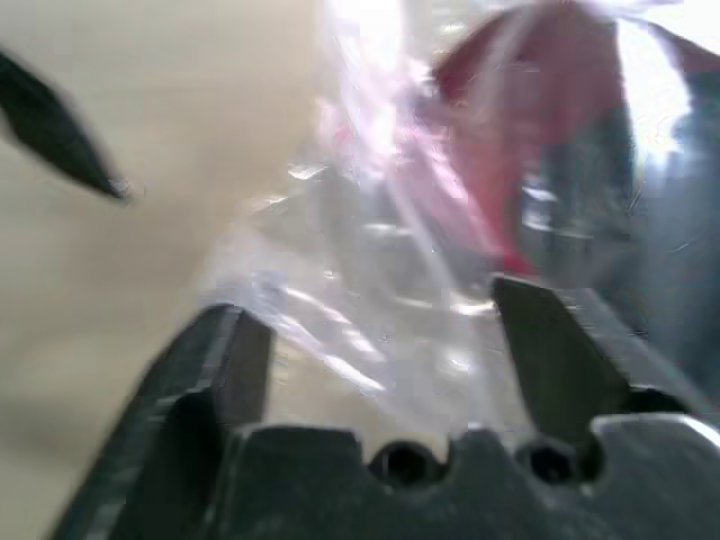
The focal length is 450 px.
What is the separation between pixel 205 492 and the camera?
2.68 inches

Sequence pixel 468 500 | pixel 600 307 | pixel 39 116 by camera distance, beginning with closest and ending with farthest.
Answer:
1. pixel 468 500
2. pixel 600 307
3. pixel 39 116

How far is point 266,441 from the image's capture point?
2.29 inches

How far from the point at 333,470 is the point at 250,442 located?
0.038ft

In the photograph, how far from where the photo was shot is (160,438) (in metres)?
0.062

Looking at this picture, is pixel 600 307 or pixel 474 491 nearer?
pixel 474 491

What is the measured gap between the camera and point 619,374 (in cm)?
6.4

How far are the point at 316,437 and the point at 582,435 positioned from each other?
4.0 centimetres

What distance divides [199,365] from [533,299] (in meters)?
0.063

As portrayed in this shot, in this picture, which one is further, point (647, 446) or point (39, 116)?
point (39, 116)

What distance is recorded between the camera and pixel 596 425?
0.200 ft

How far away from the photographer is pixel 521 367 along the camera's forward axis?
3.55 inches

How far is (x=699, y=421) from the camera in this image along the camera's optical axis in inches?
2.47

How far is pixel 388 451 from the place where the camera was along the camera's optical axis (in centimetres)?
6.0

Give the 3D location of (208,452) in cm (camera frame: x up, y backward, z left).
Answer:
(-3.0, -6.9, 2.3)

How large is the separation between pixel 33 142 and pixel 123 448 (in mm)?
137

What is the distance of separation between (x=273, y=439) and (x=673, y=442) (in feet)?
0.174

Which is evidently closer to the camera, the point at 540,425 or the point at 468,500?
the point at 468,500

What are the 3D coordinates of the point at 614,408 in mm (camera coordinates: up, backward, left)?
(-21, -65, -38)

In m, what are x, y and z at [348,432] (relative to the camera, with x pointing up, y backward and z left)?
(-0.023, -0.061, 0.001)

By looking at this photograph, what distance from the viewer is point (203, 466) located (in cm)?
6.8

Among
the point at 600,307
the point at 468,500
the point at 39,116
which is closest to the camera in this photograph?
the point at 468,500
